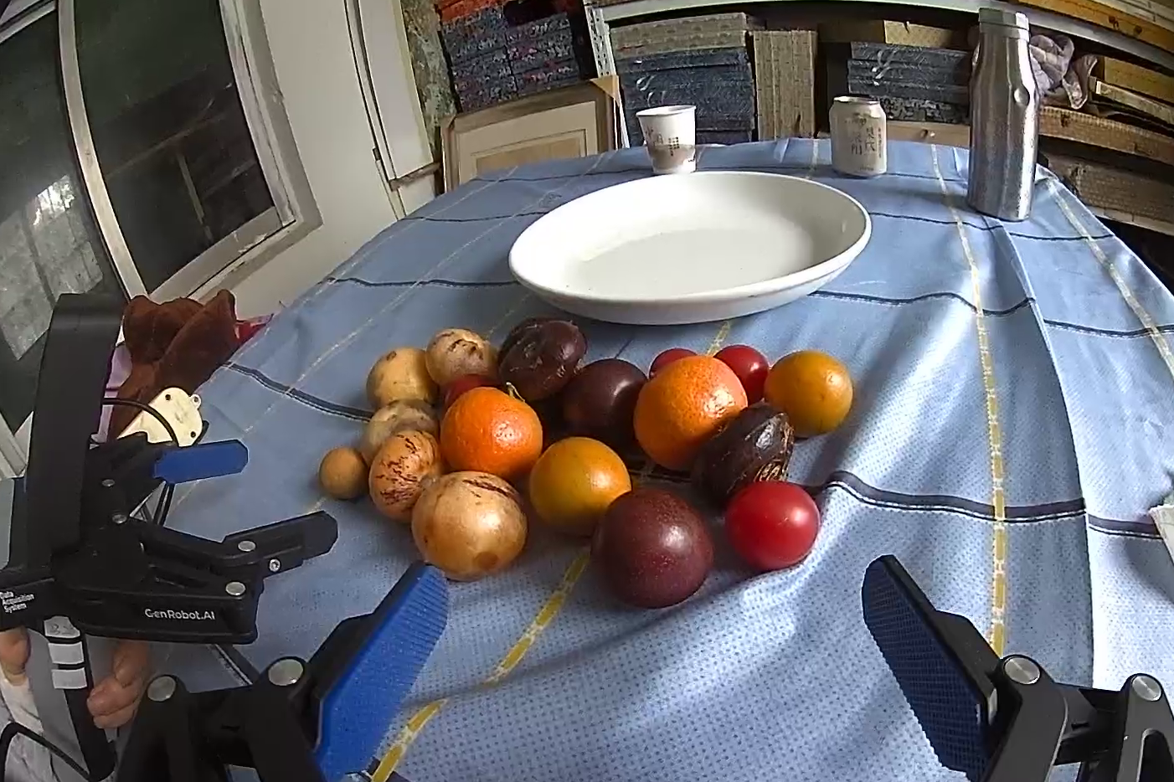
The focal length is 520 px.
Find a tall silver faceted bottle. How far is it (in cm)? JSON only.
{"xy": [1006, 101], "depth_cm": 32.3}
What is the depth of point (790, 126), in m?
1.254
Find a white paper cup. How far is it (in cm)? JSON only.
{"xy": [671, 128], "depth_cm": 54.2}
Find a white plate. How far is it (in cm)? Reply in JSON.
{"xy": [698, 245], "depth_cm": 37.7}
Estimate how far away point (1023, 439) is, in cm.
19.0
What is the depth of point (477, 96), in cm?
147.1
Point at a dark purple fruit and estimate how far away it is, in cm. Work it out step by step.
Position in the image: (652, 551)
Opposite edges: (621, 496), (684, 599)
Apparent span = √((684 − 621)² + (599 − 496)²) = 121 px
Physical span ≈ 3.8 cm
Depth = focal length × physical span / apparent span = 520 × 3.8 / 121 = 16.3 cm
